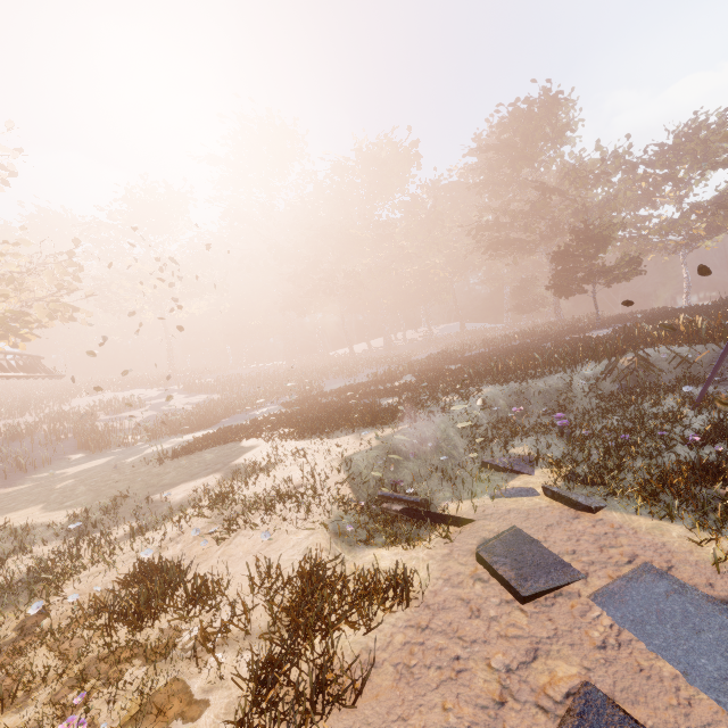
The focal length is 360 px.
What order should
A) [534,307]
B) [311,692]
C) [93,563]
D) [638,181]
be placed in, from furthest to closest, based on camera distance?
[534,307]
[638,181]
[93,563]
[311,692]

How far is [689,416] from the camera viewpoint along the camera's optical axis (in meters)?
10.2

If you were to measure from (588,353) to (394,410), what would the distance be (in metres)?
9.65

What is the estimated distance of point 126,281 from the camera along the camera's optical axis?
46.2 metres

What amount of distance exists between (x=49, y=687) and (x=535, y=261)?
77.5 meters

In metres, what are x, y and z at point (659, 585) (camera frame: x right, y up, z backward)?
(3.79, -2.84, -4.67)

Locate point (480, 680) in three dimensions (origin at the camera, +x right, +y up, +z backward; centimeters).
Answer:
(130, -352, -405)

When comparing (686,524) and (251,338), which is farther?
(251,338)

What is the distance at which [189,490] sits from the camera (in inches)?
492

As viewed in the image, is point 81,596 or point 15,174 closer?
point 81,596

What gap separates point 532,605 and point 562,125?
4968 cm

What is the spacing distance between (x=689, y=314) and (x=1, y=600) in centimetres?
3482

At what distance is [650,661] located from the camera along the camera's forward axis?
3.84 metres

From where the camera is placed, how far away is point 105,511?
12.0m

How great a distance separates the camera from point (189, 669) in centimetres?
477

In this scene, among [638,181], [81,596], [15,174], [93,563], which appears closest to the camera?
[81,596]

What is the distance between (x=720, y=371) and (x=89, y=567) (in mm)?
19664

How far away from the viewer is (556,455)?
9.65 meters

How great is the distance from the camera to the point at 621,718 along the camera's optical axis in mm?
3230

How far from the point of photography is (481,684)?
13.1 feet

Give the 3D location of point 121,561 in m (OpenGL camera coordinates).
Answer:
(-5.49, -4.46, -8.23)

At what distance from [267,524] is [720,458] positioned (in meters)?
9.16
